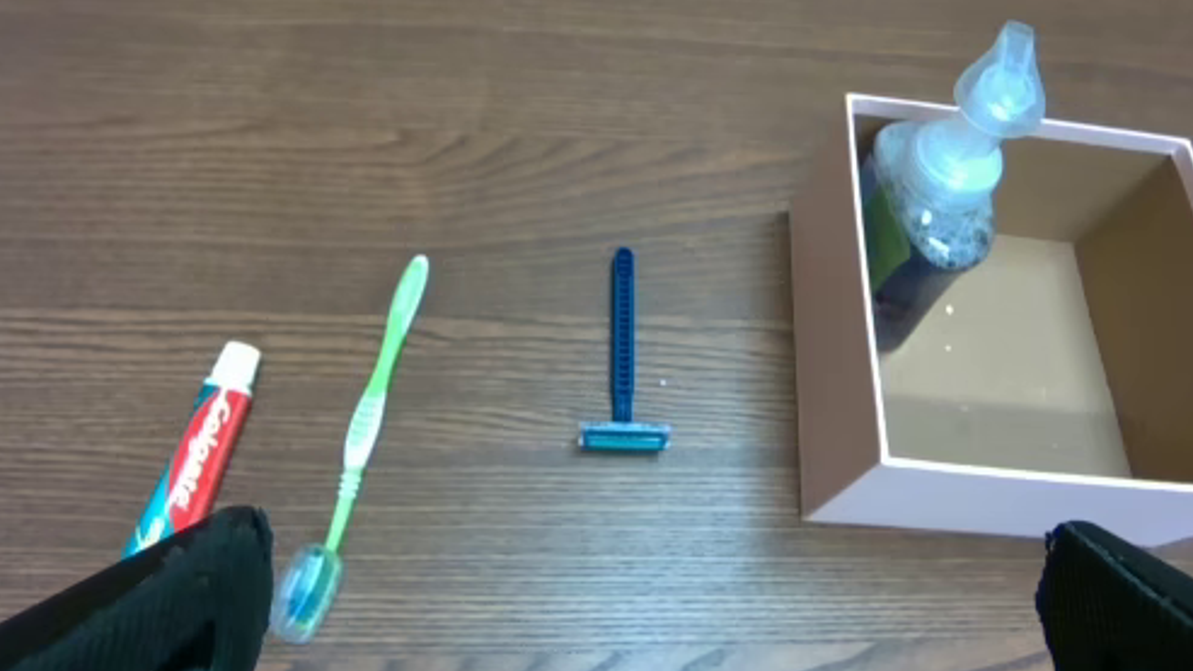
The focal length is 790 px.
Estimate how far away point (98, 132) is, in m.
0.436
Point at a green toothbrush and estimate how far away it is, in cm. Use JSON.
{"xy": [310, 582], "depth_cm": 32.8}
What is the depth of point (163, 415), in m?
0.364
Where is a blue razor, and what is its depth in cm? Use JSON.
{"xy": [623, 434], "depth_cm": 37.8}
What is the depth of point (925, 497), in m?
0.330
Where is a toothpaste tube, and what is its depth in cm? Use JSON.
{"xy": [192, 475], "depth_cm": 33.7}
